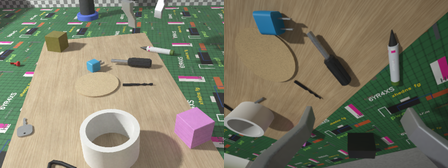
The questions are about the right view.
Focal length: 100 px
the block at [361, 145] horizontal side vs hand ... Right
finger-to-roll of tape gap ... 28.1cm
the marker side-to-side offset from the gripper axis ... Right: 6.6cm
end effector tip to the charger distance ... 15.9cm
